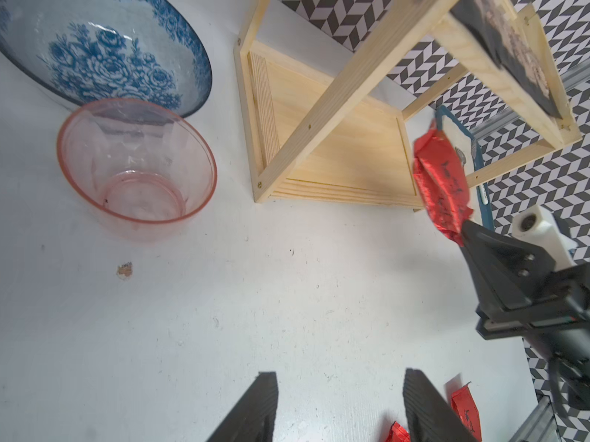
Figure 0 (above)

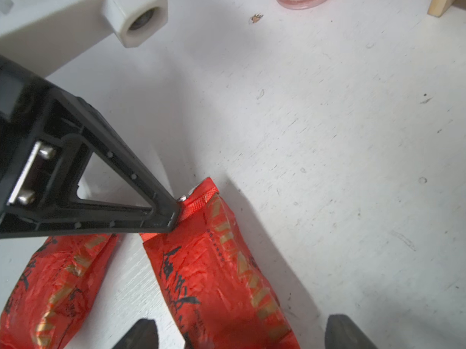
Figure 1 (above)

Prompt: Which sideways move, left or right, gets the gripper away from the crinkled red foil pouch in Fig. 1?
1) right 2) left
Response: 1

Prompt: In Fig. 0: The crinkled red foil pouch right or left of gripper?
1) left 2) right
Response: 2

